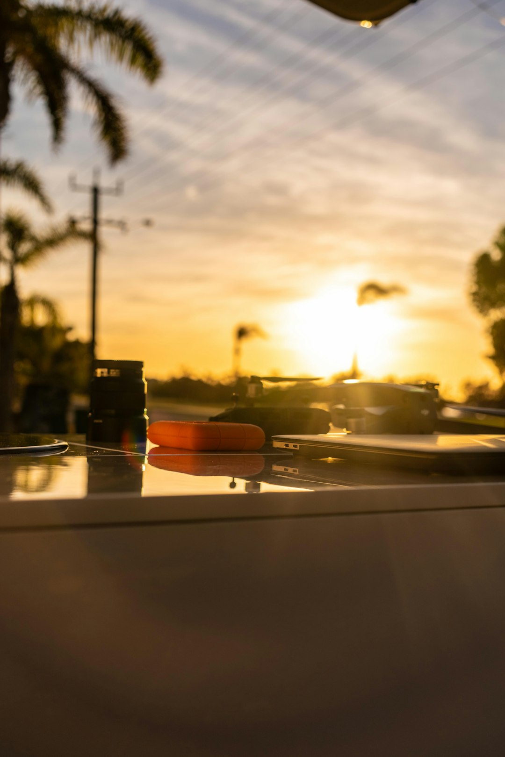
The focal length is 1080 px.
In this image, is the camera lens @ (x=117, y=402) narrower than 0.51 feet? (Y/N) Y
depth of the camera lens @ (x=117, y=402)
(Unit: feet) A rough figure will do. 4 feet
